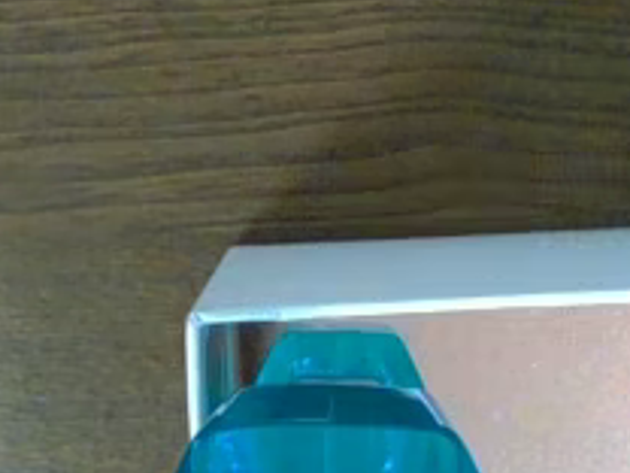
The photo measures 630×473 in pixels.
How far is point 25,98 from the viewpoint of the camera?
0.759 ft

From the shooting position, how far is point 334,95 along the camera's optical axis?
231mm

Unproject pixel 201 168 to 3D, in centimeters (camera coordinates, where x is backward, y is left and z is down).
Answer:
(-23.2, 2.6, -1.6)

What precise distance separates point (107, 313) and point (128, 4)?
0.072 meters

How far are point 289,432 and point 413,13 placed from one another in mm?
163

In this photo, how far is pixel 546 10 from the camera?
0.229m

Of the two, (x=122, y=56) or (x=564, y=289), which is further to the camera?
(x=122, y=56)

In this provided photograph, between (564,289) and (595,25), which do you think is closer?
(564,289)

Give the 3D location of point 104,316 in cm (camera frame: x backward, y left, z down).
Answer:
(-23.5, 5.0, 1.9)

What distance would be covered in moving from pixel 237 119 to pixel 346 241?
1.49 inches

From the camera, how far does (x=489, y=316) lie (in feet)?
0.770

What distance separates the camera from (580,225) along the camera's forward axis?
0.234m

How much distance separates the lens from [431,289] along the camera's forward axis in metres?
0.154

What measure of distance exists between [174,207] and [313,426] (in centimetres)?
15.4

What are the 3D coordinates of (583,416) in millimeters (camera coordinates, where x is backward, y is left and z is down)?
(-237, -66, 44)

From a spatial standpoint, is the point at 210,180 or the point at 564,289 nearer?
the point at 564,289

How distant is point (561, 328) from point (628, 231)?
2.8cm

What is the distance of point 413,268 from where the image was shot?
18.2 centimetres

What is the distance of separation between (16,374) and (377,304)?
127mm

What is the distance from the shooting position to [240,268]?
0.194 metres

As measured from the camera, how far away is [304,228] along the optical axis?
234 millimetres
